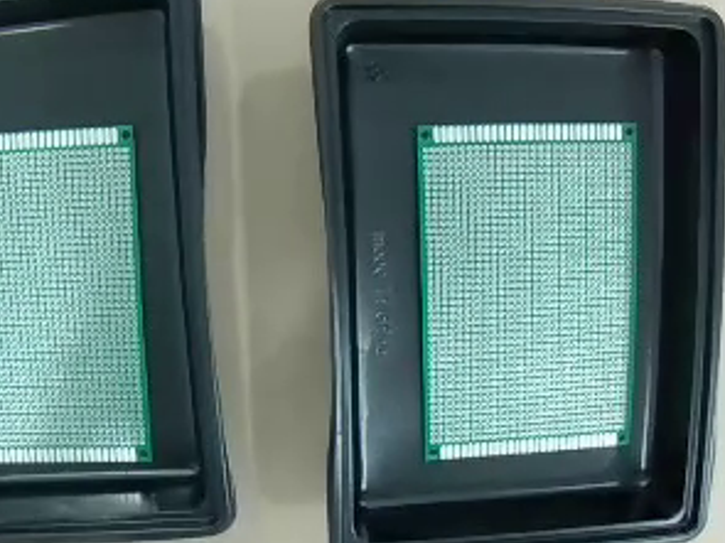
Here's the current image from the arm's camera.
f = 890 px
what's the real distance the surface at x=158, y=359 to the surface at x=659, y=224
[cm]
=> 18.8
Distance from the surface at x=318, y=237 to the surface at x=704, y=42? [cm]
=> 14.9
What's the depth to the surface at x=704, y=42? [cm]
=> 27.9
